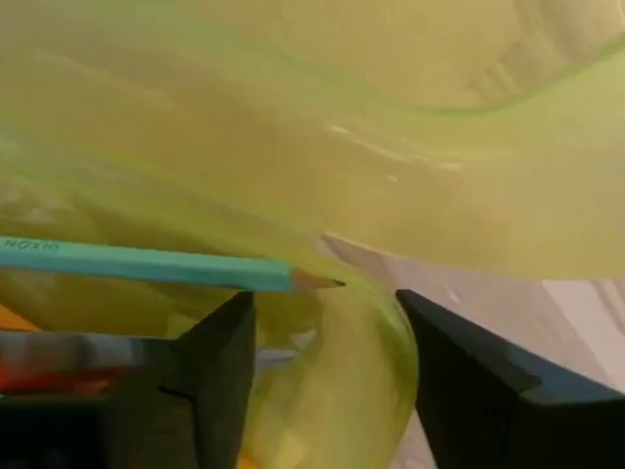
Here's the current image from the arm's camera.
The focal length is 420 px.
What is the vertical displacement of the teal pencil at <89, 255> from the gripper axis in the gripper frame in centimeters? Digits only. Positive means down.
-1.6
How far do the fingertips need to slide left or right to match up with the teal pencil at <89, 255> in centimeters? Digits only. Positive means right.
-5.8
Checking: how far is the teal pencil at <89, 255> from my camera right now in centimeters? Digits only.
10.0
